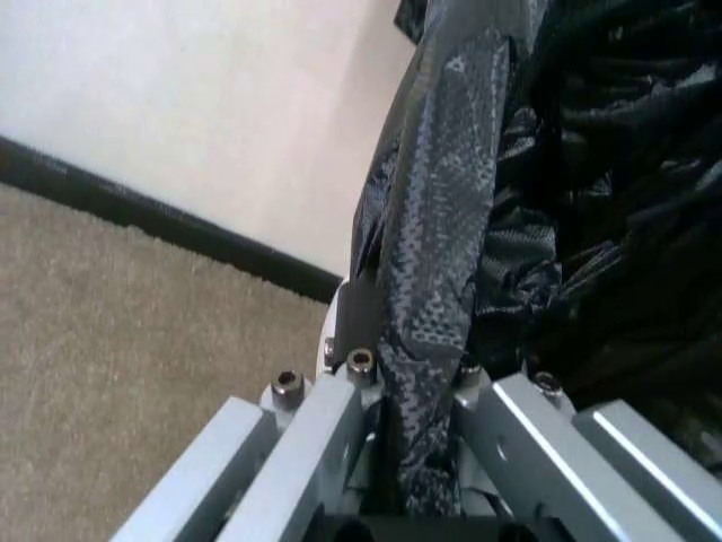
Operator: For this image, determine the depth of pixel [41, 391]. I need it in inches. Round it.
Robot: I'd estimate 14 in.
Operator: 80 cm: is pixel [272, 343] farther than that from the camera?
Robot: No.
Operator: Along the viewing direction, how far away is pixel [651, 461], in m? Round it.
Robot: Close to 0.07 m.
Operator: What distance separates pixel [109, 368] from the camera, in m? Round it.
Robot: The camera is 0.39 m from pixel [109, 368].
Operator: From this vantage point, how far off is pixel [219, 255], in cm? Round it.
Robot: I'd say 50 cm.
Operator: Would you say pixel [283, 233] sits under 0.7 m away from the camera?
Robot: Yes.
